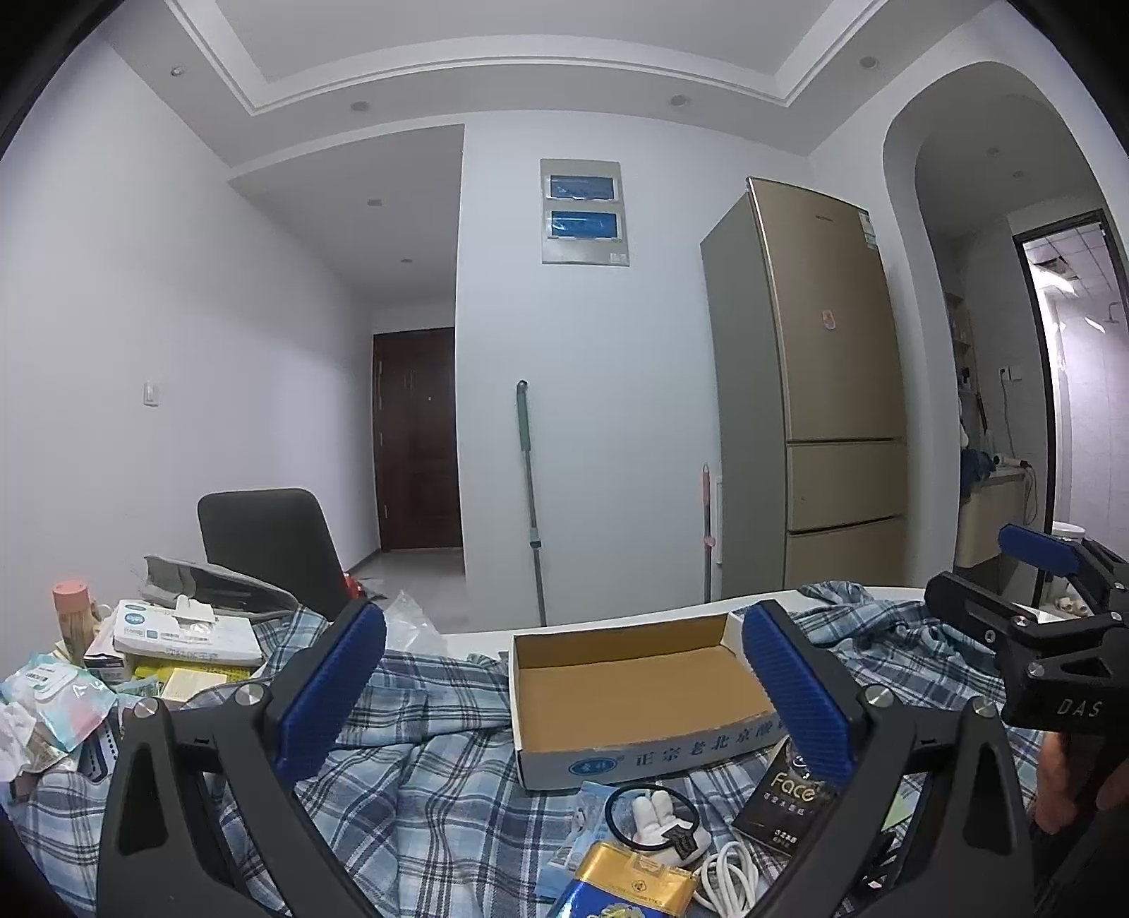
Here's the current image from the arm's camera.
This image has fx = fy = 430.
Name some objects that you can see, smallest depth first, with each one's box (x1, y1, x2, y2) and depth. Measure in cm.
1. black face mask box: [732, 738, 833, 855]; 16.3 cm
2. open cardboard box: [509, 614, 785, 790]; 34.1 cm
3. black chair: [198, 489, 350, 621]; 81.0 cm
4. gold refrigerator: [701, 179, 907, 597]; 104.5 cm

